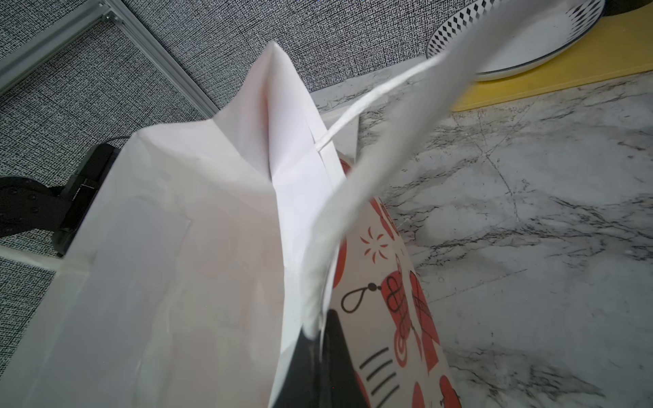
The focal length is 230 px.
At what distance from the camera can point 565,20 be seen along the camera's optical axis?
1.083ft

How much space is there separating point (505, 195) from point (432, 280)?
0.420 ft

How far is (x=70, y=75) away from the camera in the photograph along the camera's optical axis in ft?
1.743

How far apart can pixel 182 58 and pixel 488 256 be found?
86.8 cm

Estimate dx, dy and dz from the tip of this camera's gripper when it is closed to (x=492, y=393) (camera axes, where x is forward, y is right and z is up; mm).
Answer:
(99, 147, -104)

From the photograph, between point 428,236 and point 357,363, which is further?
point 428,236

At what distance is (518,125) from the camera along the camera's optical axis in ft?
0.994

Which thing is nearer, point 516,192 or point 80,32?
point 516,192

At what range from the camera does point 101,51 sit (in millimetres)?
573

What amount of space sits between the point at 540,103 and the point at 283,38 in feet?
1.714

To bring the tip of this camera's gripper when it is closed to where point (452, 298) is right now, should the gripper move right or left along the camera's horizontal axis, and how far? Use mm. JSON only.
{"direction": "right", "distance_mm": 142}

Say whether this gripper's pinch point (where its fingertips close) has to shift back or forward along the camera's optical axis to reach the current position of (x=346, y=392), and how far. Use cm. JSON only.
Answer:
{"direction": "back", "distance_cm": 3.6}

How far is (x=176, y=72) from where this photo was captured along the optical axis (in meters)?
0.704

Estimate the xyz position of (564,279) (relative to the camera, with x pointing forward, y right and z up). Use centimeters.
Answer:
(20.8, 22.5, -7.0)

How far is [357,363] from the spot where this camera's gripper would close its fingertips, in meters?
0.025

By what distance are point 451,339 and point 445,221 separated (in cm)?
12.4

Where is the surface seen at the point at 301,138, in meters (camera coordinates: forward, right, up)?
(0.140, -0.010, 0.034)

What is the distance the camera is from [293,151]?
0.475 ft

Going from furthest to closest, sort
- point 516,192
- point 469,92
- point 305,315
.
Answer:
1. point 469,92
2. point 516,192
3. point 305,315

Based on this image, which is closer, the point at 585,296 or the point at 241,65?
the point at 585,296

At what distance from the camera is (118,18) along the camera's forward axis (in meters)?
0.592

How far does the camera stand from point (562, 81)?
0.978 feet

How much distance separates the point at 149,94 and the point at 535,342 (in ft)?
2.972

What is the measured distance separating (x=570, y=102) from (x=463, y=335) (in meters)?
0.301

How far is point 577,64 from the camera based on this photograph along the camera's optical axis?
30.0 cm

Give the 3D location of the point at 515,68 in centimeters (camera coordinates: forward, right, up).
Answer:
(31.3, 27.2, 16.7)

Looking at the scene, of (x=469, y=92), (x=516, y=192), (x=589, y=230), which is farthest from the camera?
(x=469, y=92)
